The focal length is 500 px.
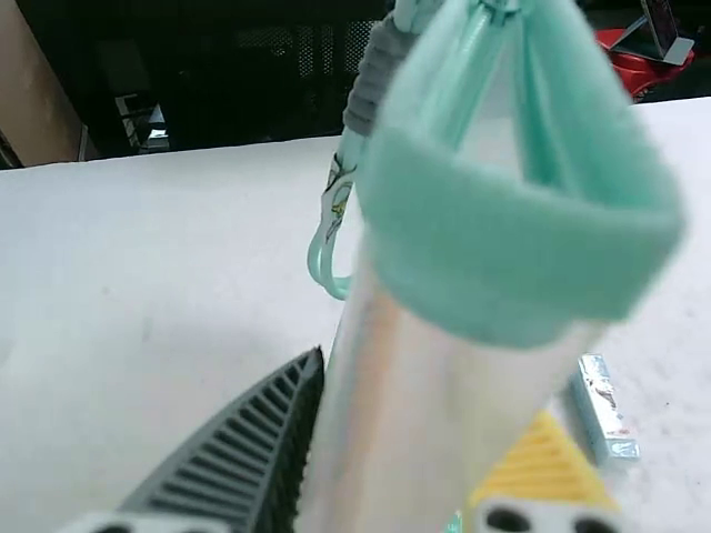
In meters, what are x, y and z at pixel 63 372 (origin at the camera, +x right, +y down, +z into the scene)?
(-0.160, 0.057, 0.274)

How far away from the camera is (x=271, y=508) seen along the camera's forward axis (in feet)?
0.271

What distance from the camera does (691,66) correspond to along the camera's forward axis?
4.862 ft

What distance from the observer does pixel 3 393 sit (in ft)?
0.867

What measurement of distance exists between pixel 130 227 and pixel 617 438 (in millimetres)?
331

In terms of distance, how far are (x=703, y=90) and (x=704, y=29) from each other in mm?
347

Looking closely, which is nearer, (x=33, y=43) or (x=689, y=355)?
(x=689, y=355)

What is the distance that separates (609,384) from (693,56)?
1638 mm

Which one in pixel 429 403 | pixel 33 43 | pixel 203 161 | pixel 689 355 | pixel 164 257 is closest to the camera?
pixel 429 403

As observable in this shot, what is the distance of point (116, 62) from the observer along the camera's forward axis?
1.483 metres

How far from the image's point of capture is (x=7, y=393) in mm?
264

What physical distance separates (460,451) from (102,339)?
0.882 feet

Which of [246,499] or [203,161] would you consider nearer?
[246,499]

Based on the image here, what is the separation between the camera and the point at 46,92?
1.122m

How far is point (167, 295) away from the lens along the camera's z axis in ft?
1.039

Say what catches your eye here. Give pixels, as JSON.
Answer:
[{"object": "pouch", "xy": [500, 222]}, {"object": "teal strap", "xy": [330, 238]}]

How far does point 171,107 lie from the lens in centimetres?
60.6

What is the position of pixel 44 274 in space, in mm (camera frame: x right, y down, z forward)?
(-203, 4, 327)
